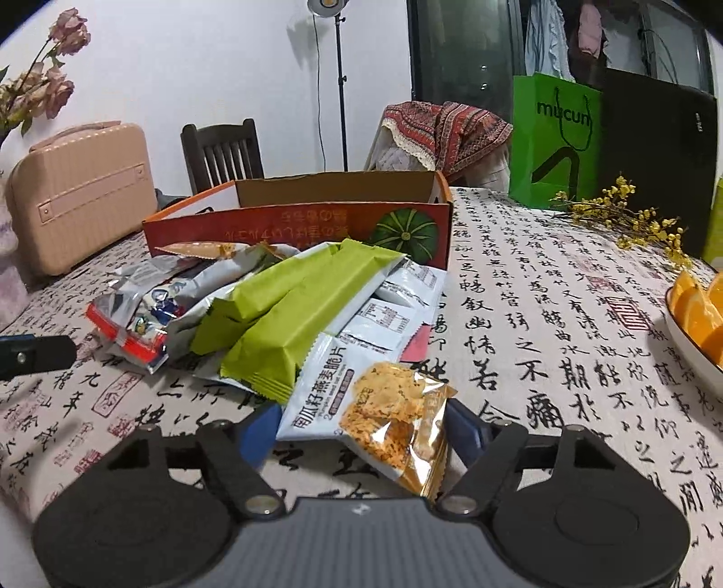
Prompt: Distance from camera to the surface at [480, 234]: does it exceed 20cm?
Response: yes

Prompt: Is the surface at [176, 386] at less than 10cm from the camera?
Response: no

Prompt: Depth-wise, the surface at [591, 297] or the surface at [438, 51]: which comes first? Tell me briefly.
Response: the surface at [591, 297]

